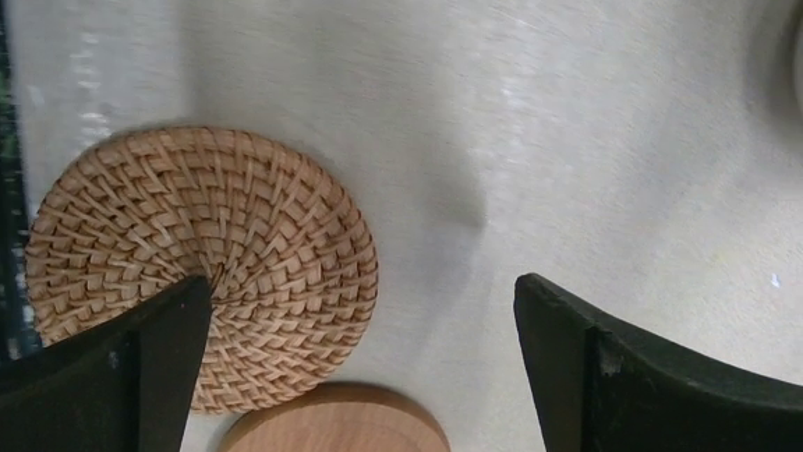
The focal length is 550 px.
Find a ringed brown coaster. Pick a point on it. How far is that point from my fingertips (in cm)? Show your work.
Where the fingertips would meet: at (361, 284), depth ≈ 15.0 cm
Ringed brown coaster: at (154, 208), depth ≈ 14.1 cm
Ahead = object depth - fingertip depth = 14.1 - 15.0 = -0.9 cm
Right of the fingertips ≈ -5.4 cm
Down from the fingertips ≈ -2.0 cm
Distance = sqrt(ahead^2 + right^2 + down^2) = sqrt((-0.9)^2 + (-5.4)^2 + (-2.0)^2) = 5.8 cm
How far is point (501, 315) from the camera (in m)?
0.18
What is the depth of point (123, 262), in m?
0.14
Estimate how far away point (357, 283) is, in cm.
16.1
